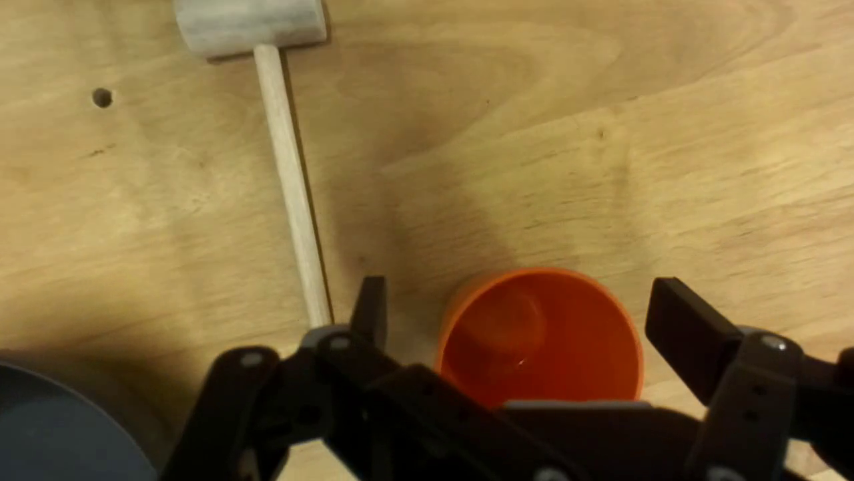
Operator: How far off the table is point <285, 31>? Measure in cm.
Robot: Its height is 1.8 cm.
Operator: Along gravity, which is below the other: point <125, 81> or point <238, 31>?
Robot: Point <125, 81> is lower.
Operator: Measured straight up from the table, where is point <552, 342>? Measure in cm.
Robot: It's 1.6 cm up.
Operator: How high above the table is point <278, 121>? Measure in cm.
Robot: Its height is 1.6 cm.
